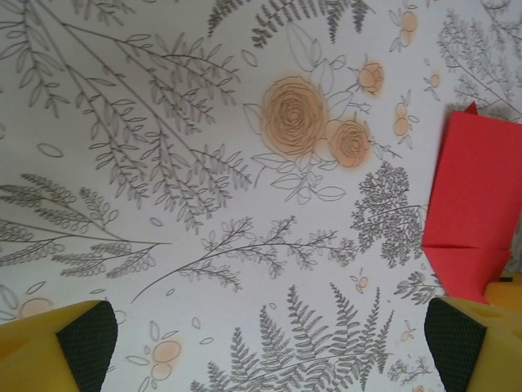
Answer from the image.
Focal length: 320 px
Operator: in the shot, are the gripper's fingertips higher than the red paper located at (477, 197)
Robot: No.
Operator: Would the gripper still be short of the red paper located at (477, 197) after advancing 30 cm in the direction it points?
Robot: No.
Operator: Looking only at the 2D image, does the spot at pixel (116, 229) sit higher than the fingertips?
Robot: Yes.
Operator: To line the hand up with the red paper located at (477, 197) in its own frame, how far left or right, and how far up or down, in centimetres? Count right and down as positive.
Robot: [+16.4, +3.5]
